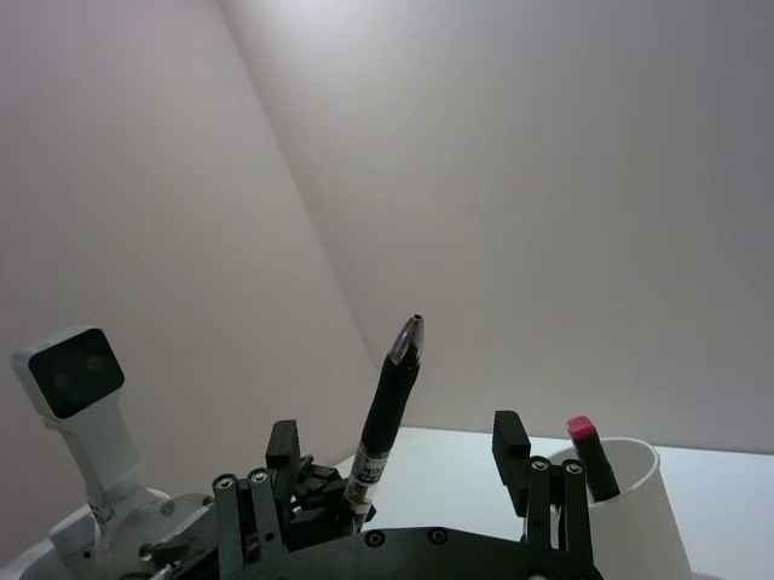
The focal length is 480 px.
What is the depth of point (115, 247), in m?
0.803
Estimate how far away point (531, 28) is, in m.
0.468
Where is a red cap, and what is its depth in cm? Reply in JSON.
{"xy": [582, 428], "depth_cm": 25.2}
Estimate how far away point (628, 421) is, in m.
0.536
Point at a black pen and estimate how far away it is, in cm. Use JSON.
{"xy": [402, 363], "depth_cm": 14.7}
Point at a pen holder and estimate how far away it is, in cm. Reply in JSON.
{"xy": [635, 534], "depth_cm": 25.8}
